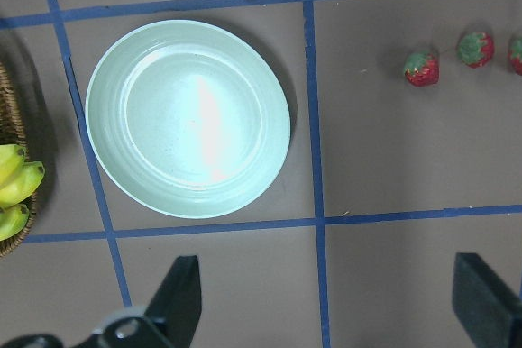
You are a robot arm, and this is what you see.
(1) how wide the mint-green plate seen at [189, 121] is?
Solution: 19.6 cm
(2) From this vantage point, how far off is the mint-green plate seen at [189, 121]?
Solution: 42.5 cm
